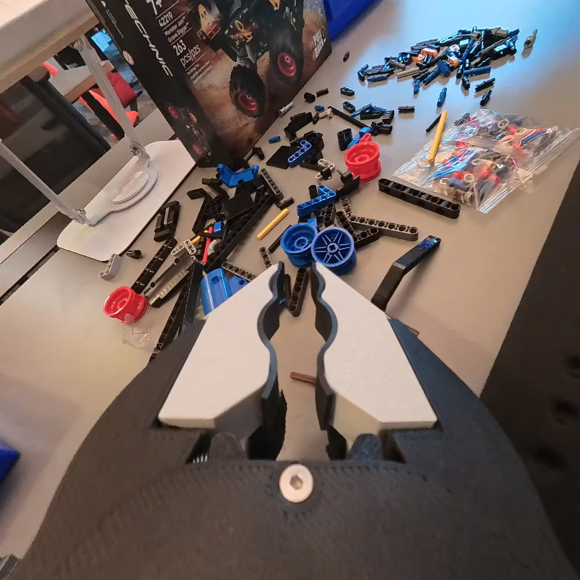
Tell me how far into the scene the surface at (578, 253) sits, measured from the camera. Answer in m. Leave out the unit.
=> 0.139
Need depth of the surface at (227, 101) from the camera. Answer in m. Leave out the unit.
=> 0.306
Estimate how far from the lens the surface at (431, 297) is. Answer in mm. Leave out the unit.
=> 172
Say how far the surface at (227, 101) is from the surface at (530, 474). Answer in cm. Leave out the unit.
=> 38.3
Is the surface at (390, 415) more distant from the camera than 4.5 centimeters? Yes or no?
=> Yes.
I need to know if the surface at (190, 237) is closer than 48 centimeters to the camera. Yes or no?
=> Yes.
